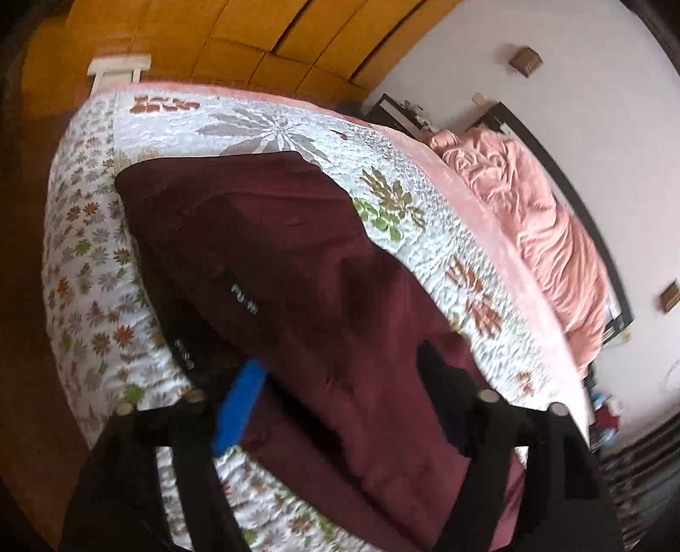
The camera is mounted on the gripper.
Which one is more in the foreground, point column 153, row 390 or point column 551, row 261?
point column 153, row 390

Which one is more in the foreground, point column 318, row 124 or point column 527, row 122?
point column 318, row 124

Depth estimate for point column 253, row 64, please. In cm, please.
106.4

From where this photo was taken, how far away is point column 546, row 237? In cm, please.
100.4

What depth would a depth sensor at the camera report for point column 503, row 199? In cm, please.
103.6

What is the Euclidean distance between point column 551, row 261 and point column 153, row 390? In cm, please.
149.6

